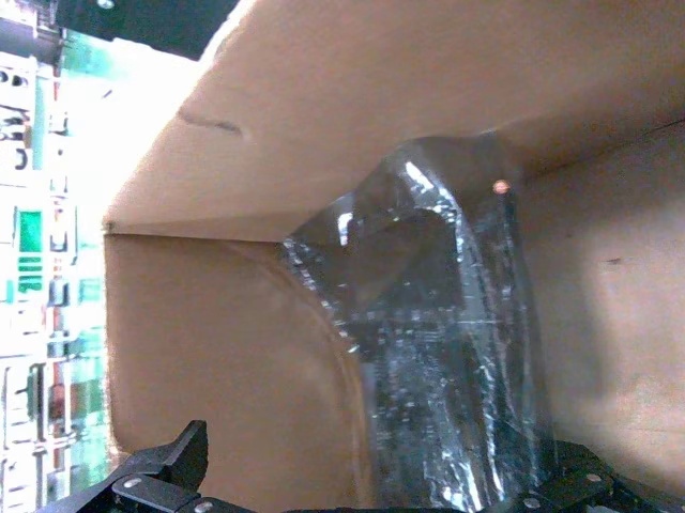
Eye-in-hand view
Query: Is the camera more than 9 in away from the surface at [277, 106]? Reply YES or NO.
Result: NO
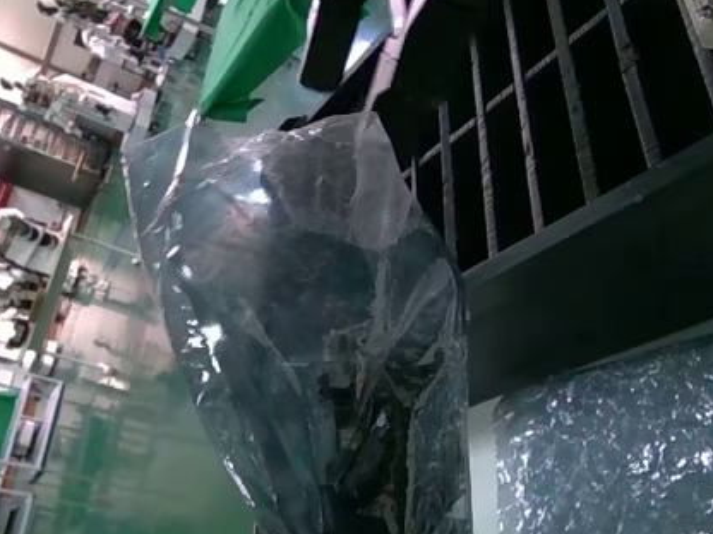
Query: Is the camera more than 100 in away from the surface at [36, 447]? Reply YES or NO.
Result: YES
